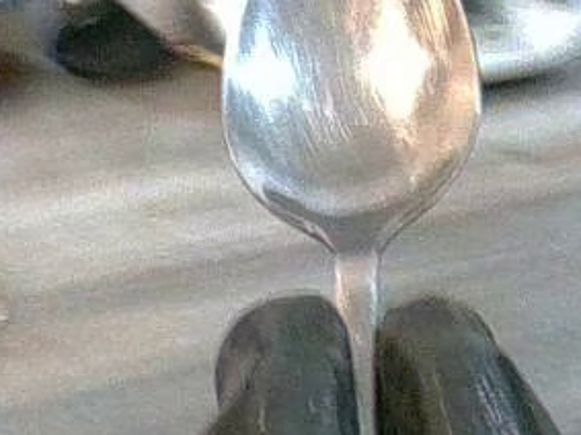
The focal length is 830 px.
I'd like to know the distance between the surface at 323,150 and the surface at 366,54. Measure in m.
0.015m
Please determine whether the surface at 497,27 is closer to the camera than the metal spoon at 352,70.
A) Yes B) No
B)
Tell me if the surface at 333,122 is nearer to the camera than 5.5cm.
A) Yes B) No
B)
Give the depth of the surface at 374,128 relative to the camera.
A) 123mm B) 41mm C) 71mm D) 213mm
A)
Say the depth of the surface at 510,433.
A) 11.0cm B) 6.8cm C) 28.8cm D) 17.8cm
B)
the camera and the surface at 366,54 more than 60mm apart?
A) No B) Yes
B)
